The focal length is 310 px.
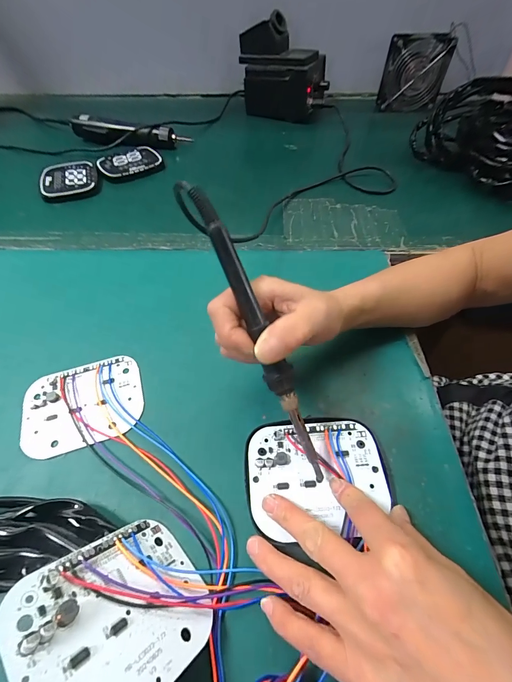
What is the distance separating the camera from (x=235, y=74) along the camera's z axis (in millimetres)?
829

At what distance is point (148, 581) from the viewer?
0.19 metres

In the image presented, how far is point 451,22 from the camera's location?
1.913 ft

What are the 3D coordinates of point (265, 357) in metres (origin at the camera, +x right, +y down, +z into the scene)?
(0.006, 0.010, 0.193)

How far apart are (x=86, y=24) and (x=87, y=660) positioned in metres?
1.17

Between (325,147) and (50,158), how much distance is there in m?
0.56

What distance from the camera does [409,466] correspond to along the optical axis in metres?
0.25

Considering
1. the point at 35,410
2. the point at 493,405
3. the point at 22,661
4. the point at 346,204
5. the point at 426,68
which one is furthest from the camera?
the point at 426,68

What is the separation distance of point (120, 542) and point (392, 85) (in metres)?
0.89

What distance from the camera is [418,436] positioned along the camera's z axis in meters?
0.27

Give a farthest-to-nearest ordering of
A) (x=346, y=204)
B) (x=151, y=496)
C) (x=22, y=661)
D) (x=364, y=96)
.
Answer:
(x=364, y=96), (x=346, y=204), (x=151, y=496), (x=22, y=661)

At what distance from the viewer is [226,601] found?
0.639 ft

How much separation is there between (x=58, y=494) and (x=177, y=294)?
9.49 inches

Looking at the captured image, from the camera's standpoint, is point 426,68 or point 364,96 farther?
point 364,96

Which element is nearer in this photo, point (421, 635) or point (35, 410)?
point (421, 635)

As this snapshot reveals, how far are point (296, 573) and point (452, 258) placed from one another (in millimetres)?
301

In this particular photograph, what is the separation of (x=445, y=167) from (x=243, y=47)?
493mm

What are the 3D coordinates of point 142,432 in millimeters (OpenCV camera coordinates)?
(-99, 79, 268)

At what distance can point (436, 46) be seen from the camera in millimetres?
615

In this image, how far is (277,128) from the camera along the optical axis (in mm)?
657

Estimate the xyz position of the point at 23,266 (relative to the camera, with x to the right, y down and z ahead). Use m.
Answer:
(-0.297, -0.095, 0.394)

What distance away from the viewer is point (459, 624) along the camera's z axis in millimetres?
133

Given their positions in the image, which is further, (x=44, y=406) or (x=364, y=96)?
(x=364, y=96)
